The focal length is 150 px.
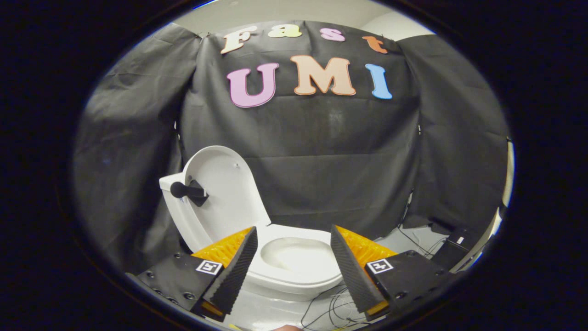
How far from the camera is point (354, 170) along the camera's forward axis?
2.617 ft

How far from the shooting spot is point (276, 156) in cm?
76.5

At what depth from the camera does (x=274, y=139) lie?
2.450ft

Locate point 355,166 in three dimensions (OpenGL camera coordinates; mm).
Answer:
(318, 34, -793)

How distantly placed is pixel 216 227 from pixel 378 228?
967mm

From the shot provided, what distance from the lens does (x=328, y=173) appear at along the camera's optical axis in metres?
0.793

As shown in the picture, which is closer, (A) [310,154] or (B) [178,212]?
(B) [178,212]

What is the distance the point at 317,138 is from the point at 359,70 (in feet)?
1.843

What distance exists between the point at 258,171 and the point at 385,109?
0.831m

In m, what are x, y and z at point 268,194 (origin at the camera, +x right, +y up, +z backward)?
(-0.158, -0.141, -0.798)

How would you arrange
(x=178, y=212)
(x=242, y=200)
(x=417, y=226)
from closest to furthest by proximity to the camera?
(x=178, y=212)
(x=242, y=200)
(x=417, y=226)

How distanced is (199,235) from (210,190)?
171 millimetres

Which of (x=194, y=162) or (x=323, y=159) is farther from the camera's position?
(x=323, y=159)

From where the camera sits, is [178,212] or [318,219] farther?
[318,219]

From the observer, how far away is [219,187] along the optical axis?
467mm

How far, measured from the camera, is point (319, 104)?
703mm

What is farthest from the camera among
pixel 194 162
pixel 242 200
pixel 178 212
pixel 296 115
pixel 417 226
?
pixel 417 226

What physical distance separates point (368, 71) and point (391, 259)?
996mm

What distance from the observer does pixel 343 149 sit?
77.2 centimetres

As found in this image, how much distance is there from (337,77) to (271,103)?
0.394 m

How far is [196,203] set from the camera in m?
0.336

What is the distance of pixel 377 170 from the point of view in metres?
0.802

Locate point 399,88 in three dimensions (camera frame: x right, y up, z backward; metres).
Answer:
(0.657, 0.611, -0.657)
